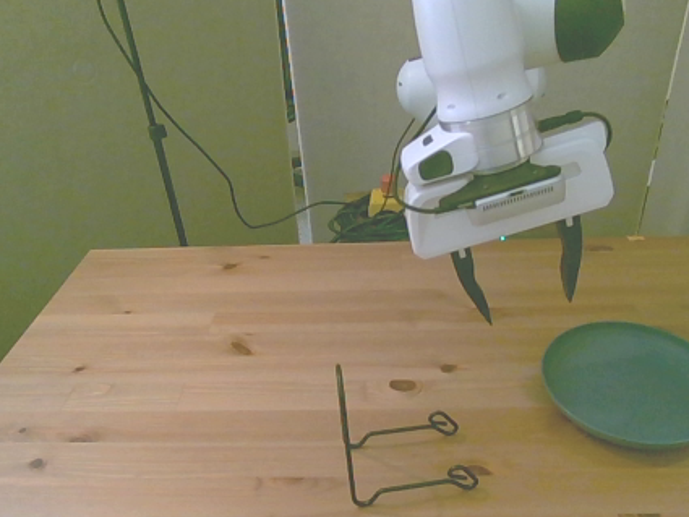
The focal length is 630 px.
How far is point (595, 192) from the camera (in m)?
0.596
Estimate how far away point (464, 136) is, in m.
0.550
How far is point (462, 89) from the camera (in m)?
0.532
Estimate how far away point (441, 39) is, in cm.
51.4
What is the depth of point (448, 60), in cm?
52.1
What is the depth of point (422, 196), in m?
0.586
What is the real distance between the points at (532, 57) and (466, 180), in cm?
13.3
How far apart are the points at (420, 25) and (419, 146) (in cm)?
11.0
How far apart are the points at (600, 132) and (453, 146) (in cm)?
14.5
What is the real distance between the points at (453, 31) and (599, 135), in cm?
17.7
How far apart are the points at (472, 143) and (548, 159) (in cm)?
8.1
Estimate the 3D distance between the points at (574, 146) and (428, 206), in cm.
14.3
